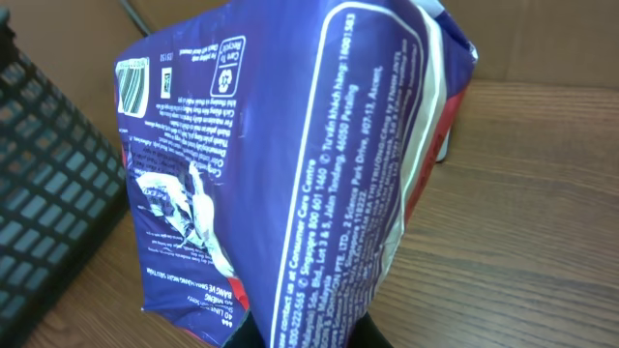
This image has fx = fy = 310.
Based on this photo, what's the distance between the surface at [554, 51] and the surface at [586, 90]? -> I'd say 0.066m.
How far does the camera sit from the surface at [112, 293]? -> That's 0.420m.
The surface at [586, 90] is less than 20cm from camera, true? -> no
